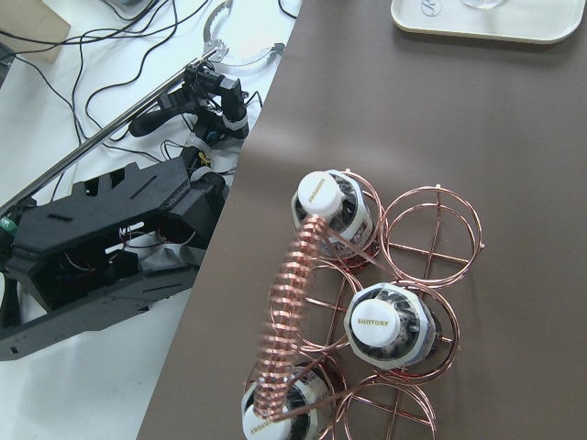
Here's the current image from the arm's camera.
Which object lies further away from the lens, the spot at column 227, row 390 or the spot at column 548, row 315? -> the spot at column 227, row 390
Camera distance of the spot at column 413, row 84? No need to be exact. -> 534 mm
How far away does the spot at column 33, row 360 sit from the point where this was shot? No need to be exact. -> 725 mm
